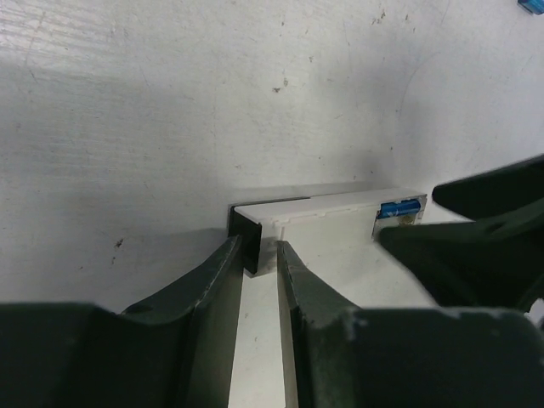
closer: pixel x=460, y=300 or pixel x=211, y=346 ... pixel x=211, y=346
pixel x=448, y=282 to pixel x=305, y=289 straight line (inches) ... 4.7
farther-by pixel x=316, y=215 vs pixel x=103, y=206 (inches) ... 1.6
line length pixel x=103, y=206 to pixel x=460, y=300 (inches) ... 6.8
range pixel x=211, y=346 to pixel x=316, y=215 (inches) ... 3.9
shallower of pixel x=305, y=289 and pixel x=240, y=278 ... pixel x=305, y=289
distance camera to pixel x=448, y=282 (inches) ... 6.8
